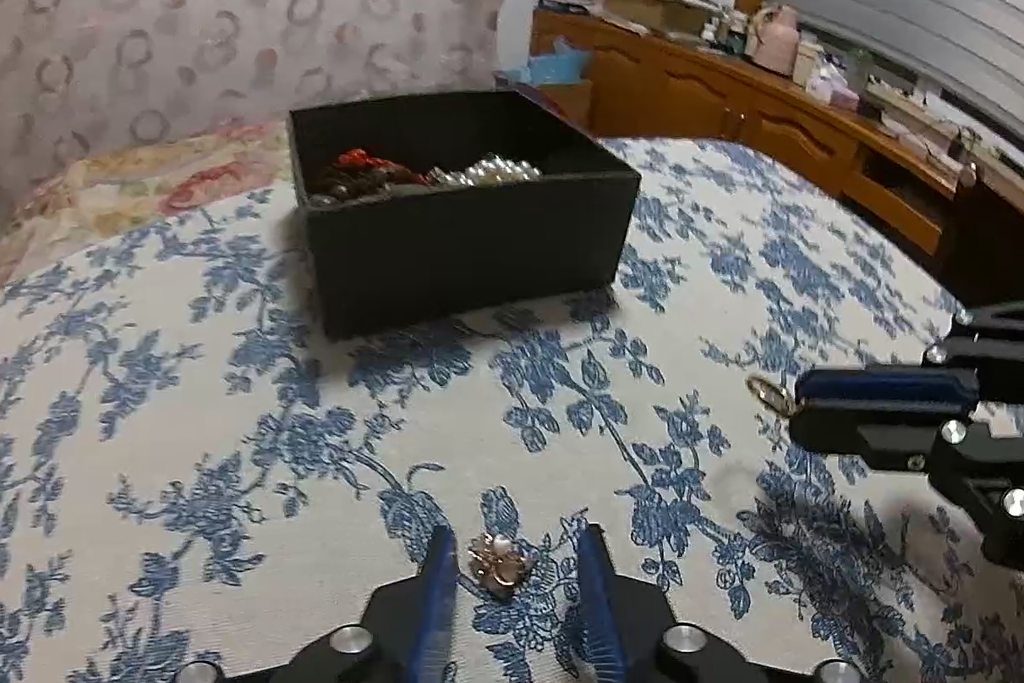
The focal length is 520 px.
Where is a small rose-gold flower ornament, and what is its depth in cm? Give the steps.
Pixel: (496, 564)
Opposite edges: (471, 541), (520, 585)
Size in pixels = √((520 − 471)² + (585 − 541)²) = 66 px
Real size ≈ 1.8 cm
Depth = focal length × real size ÷ size in pixels = 520 × 1.8 ÷ 66 = 14.2 cm
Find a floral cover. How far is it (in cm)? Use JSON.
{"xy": [165, 183], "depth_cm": 87.7}
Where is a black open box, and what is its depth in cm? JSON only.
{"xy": [469, 234], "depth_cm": 17.7}
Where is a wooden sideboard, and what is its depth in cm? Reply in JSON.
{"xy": [774, 107], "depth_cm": 113.5}
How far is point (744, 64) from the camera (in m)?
1.27
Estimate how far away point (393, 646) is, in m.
0.08
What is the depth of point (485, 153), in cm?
27.3
